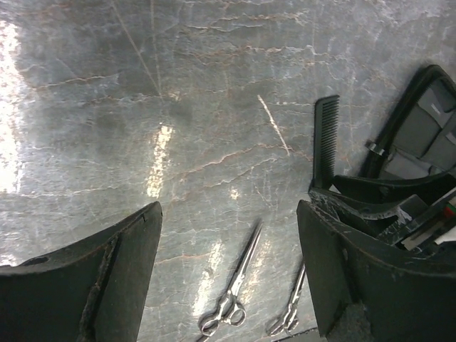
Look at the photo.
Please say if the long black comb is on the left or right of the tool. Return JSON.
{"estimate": "right"}
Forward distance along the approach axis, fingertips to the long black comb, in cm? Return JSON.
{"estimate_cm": 12.5}
